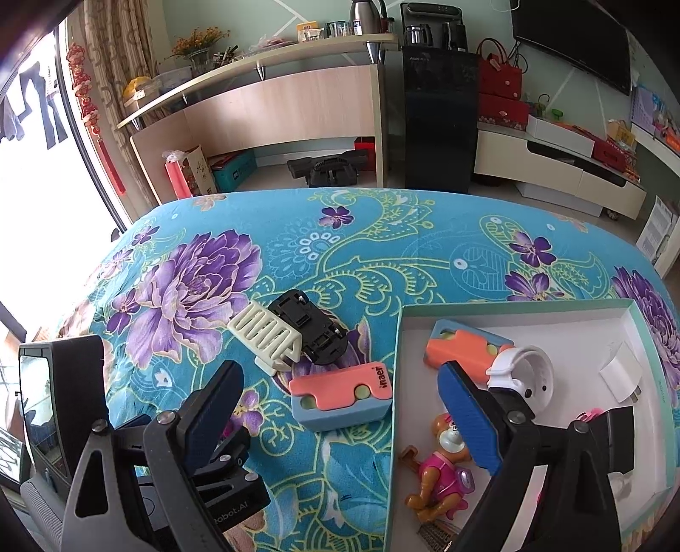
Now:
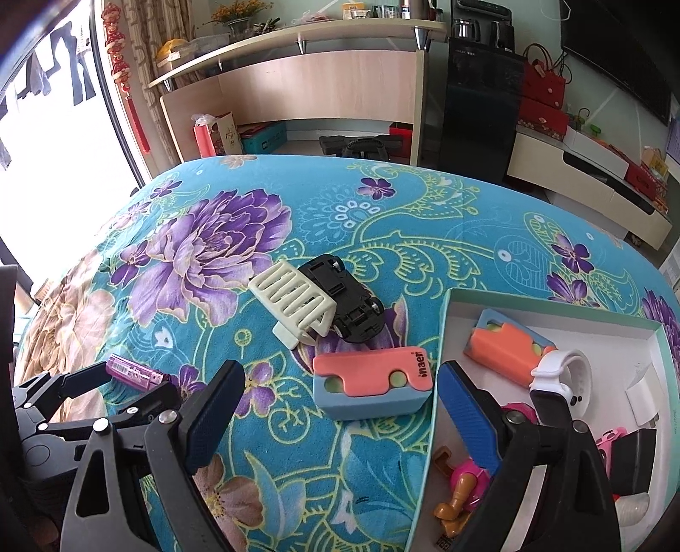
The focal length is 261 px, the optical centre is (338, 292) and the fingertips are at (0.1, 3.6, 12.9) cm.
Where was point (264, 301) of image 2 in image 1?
[241, 339]
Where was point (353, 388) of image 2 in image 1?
[324, 403]
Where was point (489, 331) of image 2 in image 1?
[443, 340]
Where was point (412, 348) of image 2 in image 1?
[373, 363]
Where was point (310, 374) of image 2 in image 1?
[289, 396]
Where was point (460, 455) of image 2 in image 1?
[426, 452]
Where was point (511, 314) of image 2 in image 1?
[465, 321]
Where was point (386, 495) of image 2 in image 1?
[366, 492]
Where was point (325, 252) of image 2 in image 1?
[291, 287]
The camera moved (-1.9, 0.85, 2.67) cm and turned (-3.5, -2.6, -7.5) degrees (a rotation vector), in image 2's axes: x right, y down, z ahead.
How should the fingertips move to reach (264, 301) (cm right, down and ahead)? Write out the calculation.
In image 1: (241, 339)
Lens distortion: too large to triangulate
Depth by eye: about 15.0 cm
Right of the camera: about -4.4 cm
Down from the camera: about 0.6 cm
From the fingertips = (right, down, depth) - fingertips = (-4.4, 0.6, 15.0) - (0.1, 3.6, 12.9) = (-4.5, -3.0, 2.1) cm
Between the fingers? no
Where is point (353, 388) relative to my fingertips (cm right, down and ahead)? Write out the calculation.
In image 1: (324, 403)
Lens distortion: too large to triangulate
Depth by eye: about 13.9 cm
Right of the camera: about 0.8 cm
Down from the camera: about 5.4 cm
From the fingertips = (right, down, depth) - fingertips = (0.8, 5.4, 13.9) - (0.1, 3.6, 12.9) = (0.7, 1.8, 1.0) cm
Between the fingers? no
